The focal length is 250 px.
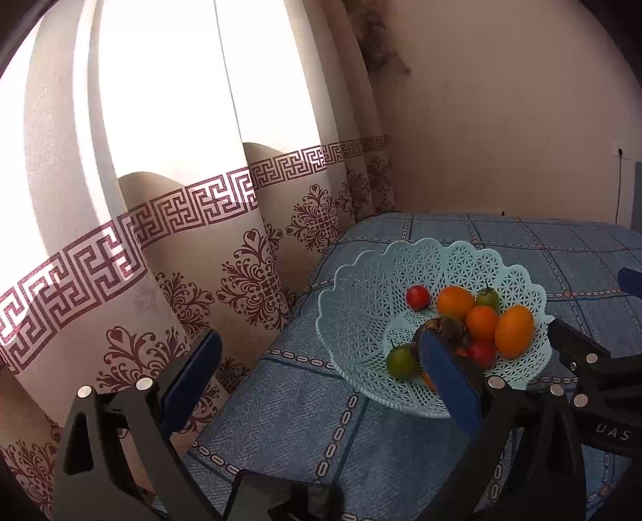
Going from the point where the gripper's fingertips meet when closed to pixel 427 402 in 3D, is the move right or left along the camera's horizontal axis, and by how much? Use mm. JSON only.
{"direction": "right", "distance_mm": 81}

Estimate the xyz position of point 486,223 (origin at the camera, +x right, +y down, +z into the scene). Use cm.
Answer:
(33.7, -7.9, 40.7)

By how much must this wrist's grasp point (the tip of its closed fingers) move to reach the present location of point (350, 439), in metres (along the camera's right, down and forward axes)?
(0.025, 0.096, 0.018)

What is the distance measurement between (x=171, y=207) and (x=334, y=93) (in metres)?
0.514

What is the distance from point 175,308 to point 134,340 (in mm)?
146

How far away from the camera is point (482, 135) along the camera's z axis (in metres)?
0.879

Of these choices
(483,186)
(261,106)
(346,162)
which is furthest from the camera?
(483,186)

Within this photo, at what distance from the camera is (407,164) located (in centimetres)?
112.1

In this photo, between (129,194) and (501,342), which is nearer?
(501,342)

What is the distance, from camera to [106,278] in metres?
0.123

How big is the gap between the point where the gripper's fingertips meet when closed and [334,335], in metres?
0.077

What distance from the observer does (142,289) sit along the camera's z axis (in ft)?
0.488

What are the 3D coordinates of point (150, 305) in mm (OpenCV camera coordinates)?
(-127, 32, 154)

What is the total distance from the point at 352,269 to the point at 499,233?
1.026ft

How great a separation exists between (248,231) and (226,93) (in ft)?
0.548

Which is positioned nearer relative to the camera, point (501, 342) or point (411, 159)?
point (501, 342)

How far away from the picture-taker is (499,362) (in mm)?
160

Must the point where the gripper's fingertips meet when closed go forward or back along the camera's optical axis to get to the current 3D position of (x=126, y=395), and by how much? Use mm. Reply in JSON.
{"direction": "back", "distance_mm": 77}

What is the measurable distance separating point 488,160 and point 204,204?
125.9cm

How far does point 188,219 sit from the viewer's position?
252 mm

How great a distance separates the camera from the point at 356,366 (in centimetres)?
18.4

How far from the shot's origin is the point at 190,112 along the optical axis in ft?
0.679

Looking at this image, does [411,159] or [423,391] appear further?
[411,159]

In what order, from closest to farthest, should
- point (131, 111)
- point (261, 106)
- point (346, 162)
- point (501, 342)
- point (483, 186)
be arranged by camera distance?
point (501, 342), point (131, 111), point (261, 106), point (346, 162), point (483, 186)

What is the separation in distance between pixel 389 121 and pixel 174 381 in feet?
4.212

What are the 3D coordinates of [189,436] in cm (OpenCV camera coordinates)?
(-11.5, 15.5, 15.8)

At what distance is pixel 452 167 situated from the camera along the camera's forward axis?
1.032 meters
